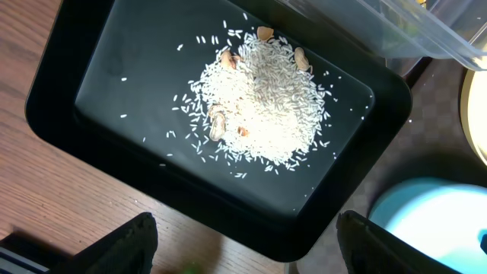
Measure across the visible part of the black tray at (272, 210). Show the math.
Actual size: about 27.2 cm
Edges: (58, 14), (363, 175)
Apparent size = sqrt((363 - 58)^2 + (175 - 14)^2) = 345 px
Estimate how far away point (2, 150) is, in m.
0.250
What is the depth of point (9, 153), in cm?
25.1
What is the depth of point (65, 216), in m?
0.265
